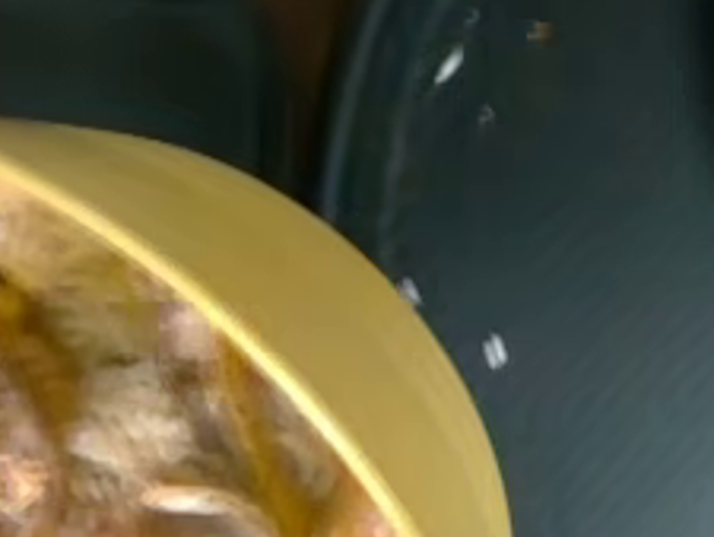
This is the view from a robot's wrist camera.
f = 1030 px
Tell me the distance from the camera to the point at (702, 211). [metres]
0.226m
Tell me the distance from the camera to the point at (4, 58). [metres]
0.225m
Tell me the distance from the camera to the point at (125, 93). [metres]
0.226m
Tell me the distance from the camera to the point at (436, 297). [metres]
0.231m
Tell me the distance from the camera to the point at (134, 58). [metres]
0.224m
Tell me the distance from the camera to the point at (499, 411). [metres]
0.237m
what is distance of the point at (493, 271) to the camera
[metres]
0.230m
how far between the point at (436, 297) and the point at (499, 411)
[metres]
0.031m
